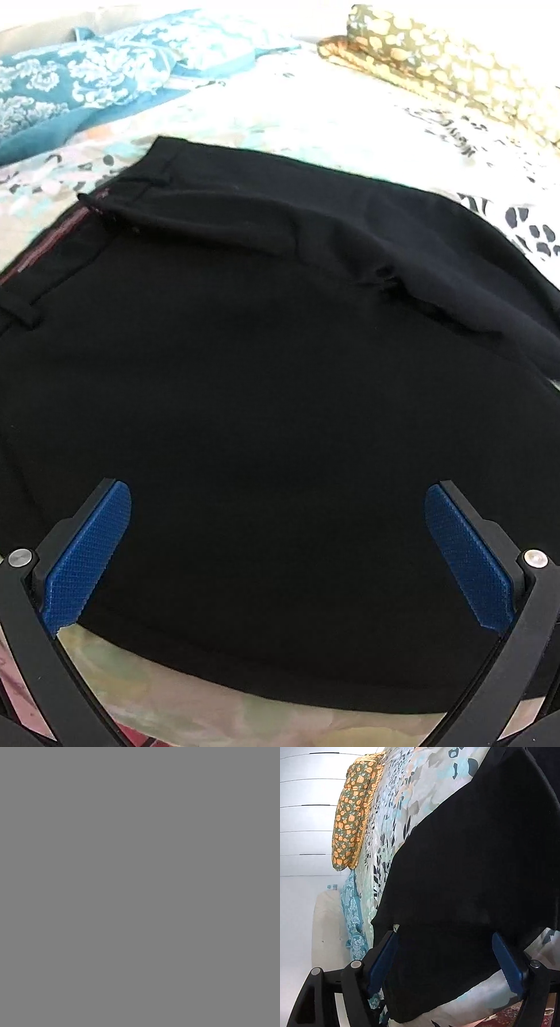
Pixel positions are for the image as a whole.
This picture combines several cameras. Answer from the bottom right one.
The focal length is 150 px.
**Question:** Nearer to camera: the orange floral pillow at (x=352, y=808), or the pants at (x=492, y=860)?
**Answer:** The pants.

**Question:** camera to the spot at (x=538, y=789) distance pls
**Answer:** About 6.4 cm.

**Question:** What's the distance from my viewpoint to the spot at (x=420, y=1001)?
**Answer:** About 23.4 cm.

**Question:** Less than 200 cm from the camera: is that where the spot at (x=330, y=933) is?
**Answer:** Yes.

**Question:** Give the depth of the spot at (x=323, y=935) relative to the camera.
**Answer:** About 125.0 cm.

